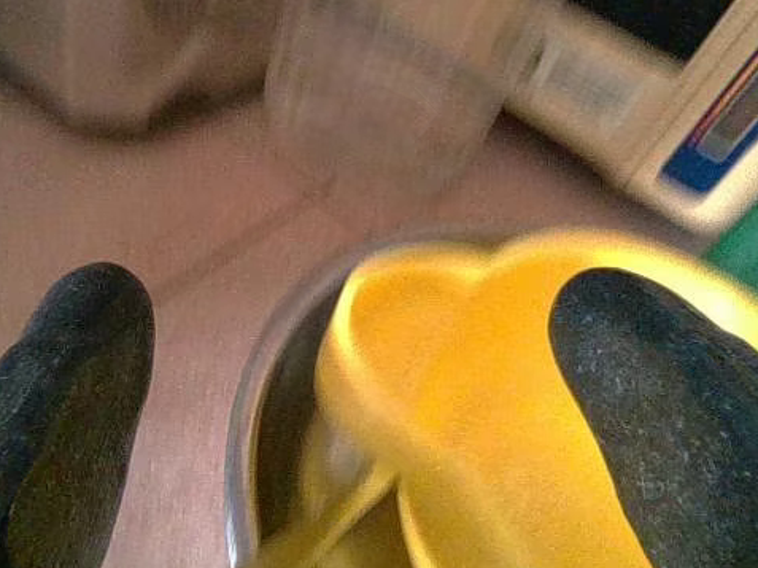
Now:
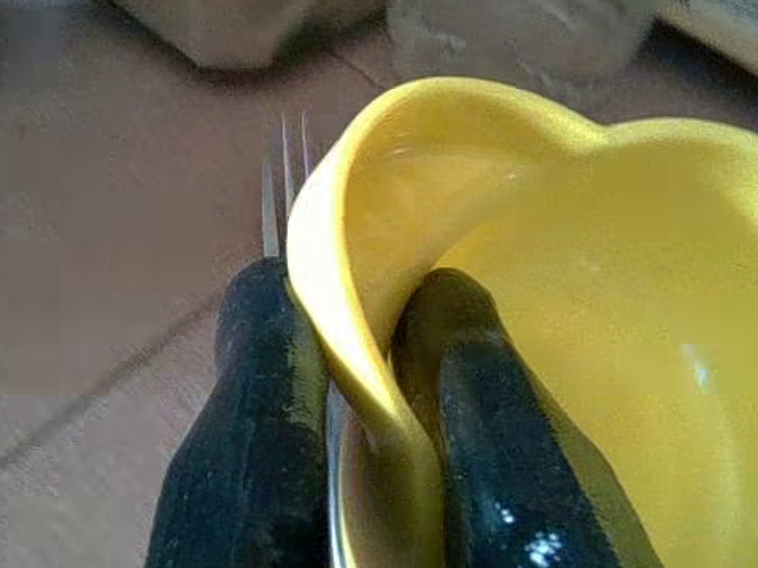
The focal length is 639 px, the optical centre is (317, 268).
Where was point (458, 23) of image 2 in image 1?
[329, 96]
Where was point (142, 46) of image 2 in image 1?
[17, 97]
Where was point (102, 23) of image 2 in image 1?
out of view
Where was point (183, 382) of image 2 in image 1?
hidden
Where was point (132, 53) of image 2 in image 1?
[6, 103]
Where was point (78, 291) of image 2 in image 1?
out of view
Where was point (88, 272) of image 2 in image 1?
out of view
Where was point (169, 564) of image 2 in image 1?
on the gripper
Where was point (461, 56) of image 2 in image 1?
[332, 127]
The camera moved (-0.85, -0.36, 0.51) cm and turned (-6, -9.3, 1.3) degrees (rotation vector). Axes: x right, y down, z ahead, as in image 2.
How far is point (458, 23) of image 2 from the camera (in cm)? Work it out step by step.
Match in image 1: (329, 96)
Lens distortion: small
With the camera's turn undone = (329, 96) rotated by (6, 9.3, -1.3) degrees = (431, 17)
Shift in x = 431 - 458 = -27 px
Pixels from centre = 431 - 317 = 114 px
Depth = (focal length * move right - pixels from centre * move ahead) / shift = (639 * (-0.85) - 114 * 0.51) / (-27) = (-543.15 - 58.14) / (-27) = -601.29 / (-27) = 22.3 cm
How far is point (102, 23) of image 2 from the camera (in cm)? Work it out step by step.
Match in image 1: out of view, so can't triangulate
Depth ≈ 23.6 cm
